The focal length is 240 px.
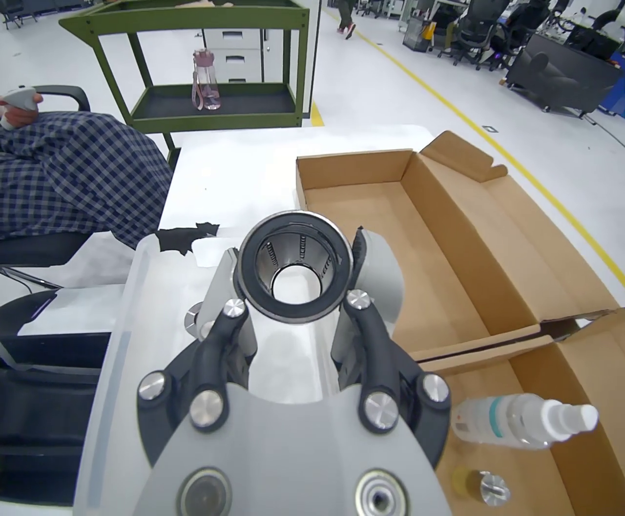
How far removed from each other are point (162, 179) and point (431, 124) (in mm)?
2207

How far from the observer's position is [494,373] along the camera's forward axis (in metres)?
0.258

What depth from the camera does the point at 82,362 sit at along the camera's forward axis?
21.74 inches

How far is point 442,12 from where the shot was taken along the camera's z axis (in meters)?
3.112

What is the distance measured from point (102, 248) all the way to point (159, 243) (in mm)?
1118

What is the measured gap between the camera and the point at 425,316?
0.974 ft

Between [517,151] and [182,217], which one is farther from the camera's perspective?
[517,151]

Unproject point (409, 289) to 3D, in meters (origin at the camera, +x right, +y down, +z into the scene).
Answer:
(0.144, 0.057, 0.320)

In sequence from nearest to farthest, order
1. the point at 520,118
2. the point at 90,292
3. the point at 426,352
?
1. the point at 426,352
2. the point at 90,292
3. the point at 520,118

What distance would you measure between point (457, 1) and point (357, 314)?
16.189 ft

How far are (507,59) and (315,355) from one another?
5168mm

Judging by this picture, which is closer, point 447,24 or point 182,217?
point 182,217

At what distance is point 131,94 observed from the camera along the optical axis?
2043mm

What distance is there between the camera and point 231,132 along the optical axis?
55.1cm

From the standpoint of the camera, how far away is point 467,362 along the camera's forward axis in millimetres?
206

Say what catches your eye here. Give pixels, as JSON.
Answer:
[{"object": "bearing", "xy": [295, 229]}]

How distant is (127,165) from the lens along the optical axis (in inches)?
20.07

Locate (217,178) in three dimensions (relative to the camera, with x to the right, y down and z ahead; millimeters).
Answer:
(-173, -135, 453)
